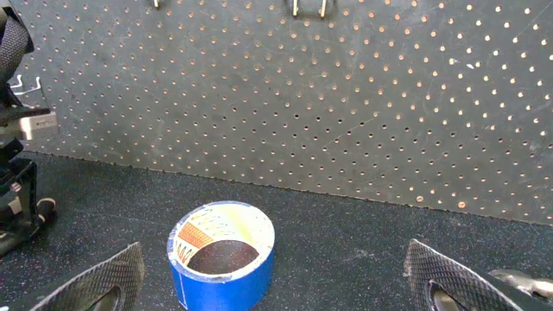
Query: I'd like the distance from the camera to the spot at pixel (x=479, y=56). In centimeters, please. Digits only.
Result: 27.9
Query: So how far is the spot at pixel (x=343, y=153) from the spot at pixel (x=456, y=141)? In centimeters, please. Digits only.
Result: 12.6
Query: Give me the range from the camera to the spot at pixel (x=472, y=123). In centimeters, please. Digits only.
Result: 30.8
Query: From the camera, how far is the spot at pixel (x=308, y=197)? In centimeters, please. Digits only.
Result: 37.2
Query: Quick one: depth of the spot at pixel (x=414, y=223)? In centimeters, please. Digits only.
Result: 33.9
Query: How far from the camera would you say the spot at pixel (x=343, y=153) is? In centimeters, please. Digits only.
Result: 35.1
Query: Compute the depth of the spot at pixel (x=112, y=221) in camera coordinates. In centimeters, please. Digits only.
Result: 31.4
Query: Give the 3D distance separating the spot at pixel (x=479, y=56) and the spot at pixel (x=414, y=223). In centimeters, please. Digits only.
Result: 19.3
